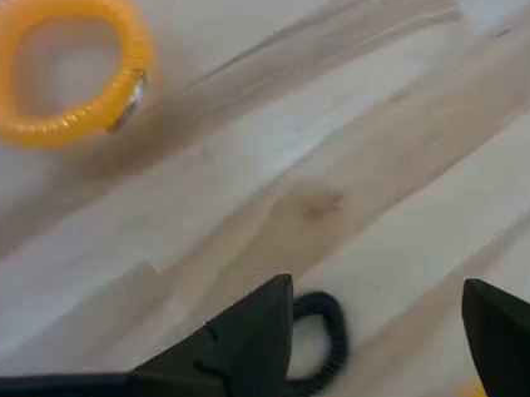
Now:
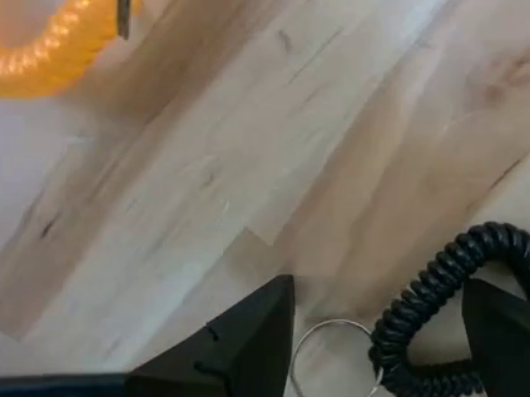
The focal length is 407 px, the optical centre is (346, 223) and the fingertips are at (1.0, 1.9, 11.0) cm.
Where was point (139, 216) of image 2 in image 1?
[66, 238]
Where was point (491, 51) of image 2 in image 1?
[321, 189]
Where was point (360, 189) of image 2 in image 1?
[230, 250]
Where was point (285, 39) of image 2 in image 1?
[206, 154]
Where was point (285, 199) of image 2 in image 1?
[178, 247]
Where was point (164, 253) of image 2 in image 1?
[76, 268]
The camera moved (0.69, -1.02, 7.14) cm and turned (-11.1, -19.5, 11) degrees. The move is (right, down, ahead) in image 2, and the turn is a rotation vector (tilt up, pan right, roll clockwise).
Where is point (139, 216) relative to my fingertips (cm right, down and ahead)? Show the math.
Same point in image 1: (66, 238)
Lens distortion: small
Without the rotation = (66, 238) rotated by (11.1, 19.5, -11) degrees = (236, 196)
Parallax in x = 236 - 139 = 97 px
Pixels from centre = 236 - 346 = -110 px
Depth = (focal length * move right - pixels from centre * move ahead) / parallax = (407 * 0.69 - (-110) * 7.14) / 97 = (280.83 - (-785.4)) / 97 = 1066.23 / 97 = 11.0 cm
Right of the camera = (x - centre x) * depth / focal length = (139 - 346) * 11.0 / 407 = -5.6 cm
Down from the camera = (y - centre y) * depth / focal length = (216 - 223) * 11.0 / 407 = -0.2 cm
From the fingertips = (right, down, depth) - fingertips = (-5.6, -0.2, 11.0) - (1.0, 1.9, 11.0) = (-6.6, -2.1, 0.0) cm
If I closed now, would that point be between the fingertips? no
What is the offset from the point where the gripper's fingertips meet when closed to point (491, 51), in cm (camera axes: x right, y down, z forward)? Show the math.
Same point in image 1: (321, 189)
Lens distortion: small
Without the rotation = (321, 189) rotated by (11.1, 19.5, -11) degrees = (449, 96)
Parallax in y = 96 - 51 = 45 px
Pixels from centre = 96 - 223 = -127 px
Depth = (focal length * move down - pixels from centre * move ahead) / parallax = (407 * (-1.02) - (-127) * 7.14) / 45 = (-415.14 - (-906.78)) / 45 = 491.64 / 45 = 10.9 cm
Right of the camera = (x - centre x) * depth / focal length = (491 - 346) * 10.9 / 407 = 3.9 cm
Down from the camera = (y - centre y) * depth / focal length = (51 - 223) * 10.9 / 407 = -4.6 cm
From the fingertips = (right, down, depth) - fingertips = (3.9, -4.6, 10.9) - (1.0, 1.9, 11.0) = (2.9, -6.5, -0.1) cm
If I closed now, would that point be between the fingertips? no
